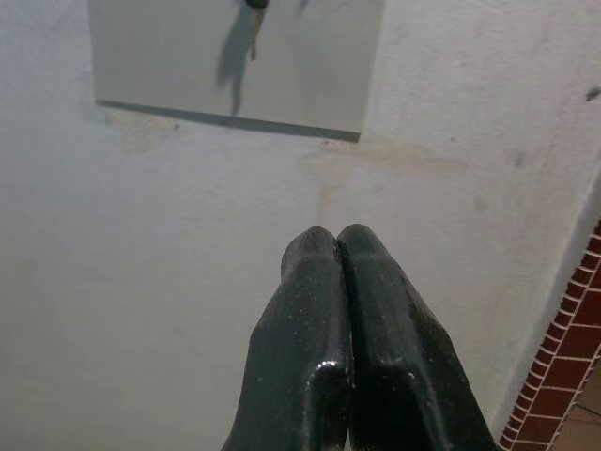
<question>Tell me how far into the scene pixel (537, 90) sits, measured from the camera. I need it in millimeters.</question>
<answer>~406 millimeters</answer>
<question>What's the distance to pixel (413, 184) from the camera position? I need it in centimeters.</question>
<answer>~45.1 centimeters</answer>
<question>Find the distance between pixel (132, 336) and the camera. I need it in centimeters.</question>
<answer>~56.3 centimeters</answer>
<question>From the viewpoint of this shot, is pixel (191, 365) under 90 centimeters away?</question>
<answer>yes</answer>
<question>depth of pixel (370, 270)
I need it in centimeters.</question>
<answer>~7.3 centimeters</answer>
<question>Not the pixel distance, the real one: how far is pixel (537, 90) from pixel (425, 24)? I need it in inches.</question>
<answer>~5.5 inches</answer>
